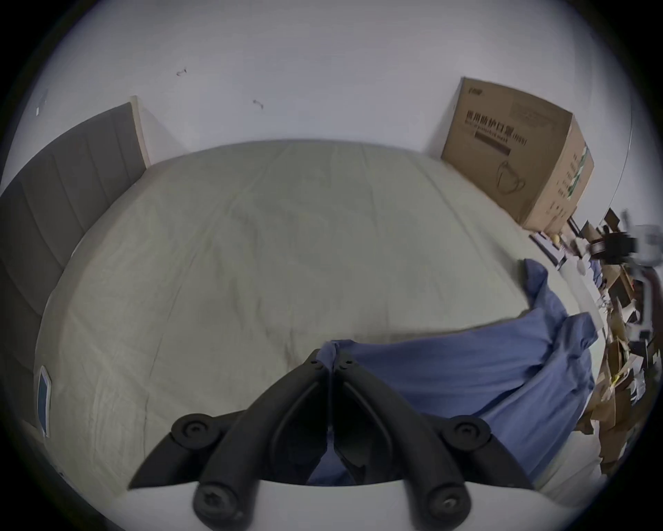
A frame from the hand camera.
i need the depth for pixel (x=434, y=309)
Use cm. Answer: 23.0 centimeters
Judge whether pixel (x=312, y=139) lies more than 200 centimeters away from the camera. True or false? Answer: false
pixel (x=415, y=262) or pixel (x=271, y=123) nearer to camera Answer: pixel (x=415, y=262)
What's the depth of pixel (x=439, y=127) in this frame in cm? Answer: 73.8 centimeters
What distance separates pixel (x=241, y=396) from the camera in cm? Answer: 14.6 centimeters
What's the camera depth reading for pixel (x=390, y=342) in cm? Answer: 19.8 centimeters
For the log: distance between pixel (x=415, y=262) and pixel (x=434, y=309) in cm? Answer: 8.1 centimeters
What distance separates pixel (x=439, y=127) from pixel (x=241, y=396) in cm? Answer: 119.9 centimeters
